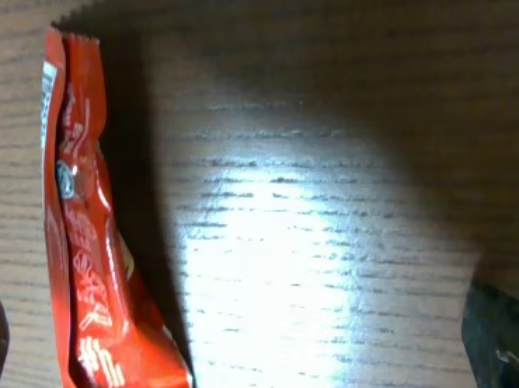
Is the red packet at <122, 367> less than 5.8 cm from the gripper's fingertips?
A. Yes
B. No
A.
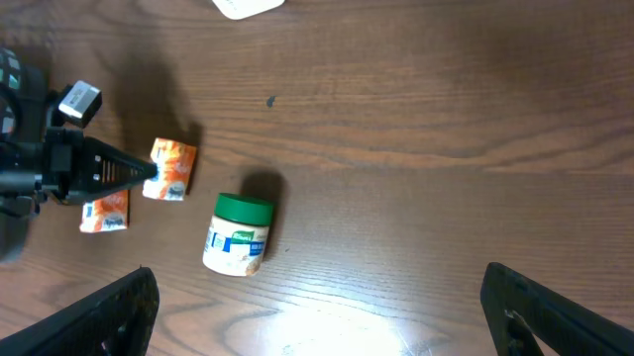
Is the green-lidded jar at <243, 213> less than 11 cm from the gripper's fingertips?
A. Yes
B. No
B.
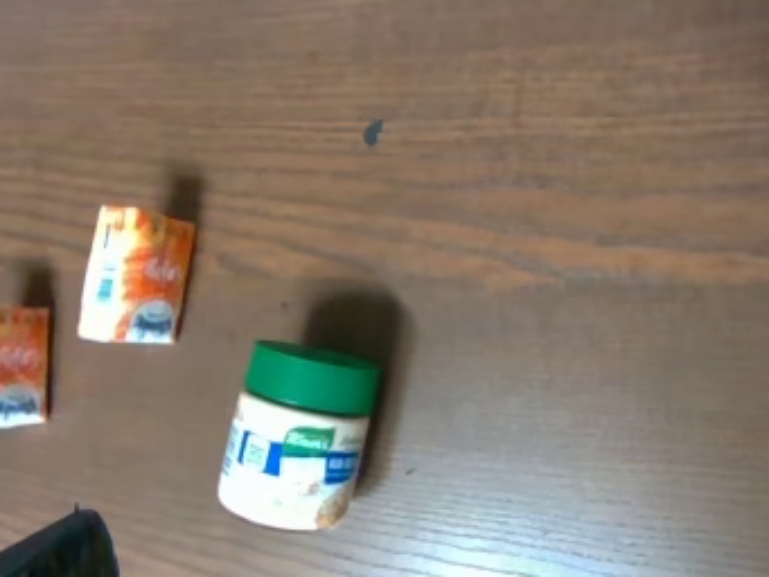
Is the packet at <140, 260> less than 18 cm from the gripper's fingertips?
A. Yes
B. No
B.
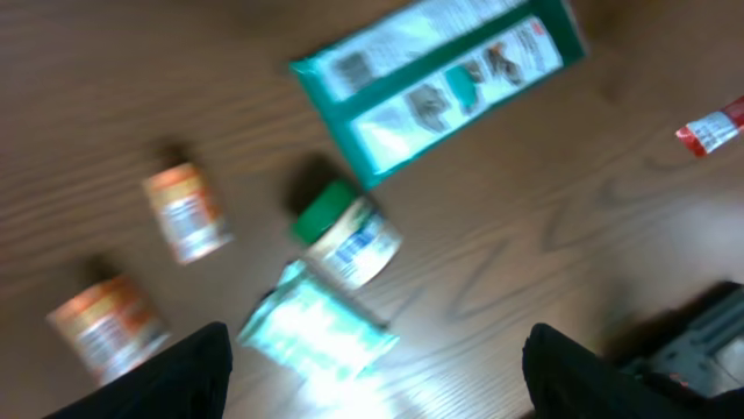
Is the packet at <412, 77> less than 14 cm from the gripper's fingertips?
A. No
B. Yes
A.
